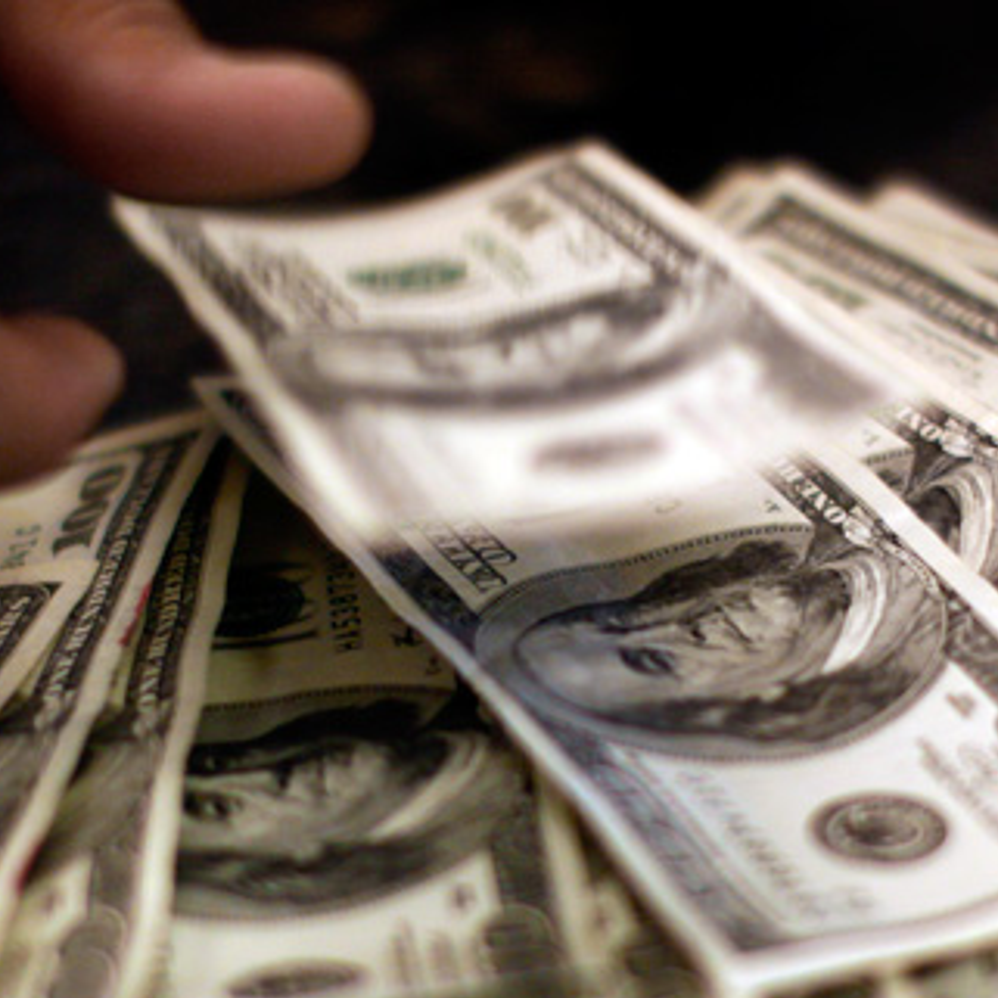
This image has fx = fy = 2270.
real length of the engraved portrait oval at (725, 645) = 6 cm
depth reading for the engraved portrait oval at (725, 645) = 29 cm
